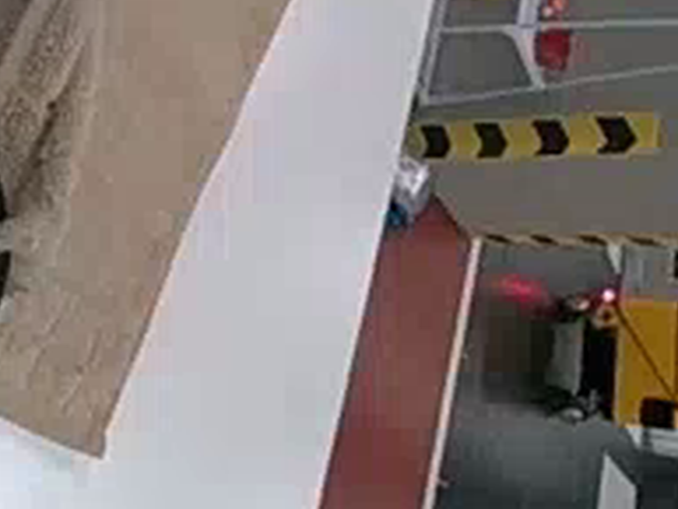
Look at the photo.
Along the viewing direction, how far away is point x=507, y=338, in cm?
398.7 centimetres
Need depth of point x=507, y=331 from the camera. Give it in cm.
398.2 centimetres
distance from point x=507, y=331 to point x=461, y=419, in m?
0.714 metres
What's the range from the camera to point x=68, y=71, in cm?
35.3 centimetres
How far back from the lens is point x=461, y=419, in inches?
135.2 inches
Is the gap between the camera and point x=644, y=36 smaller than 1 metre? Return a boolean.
false
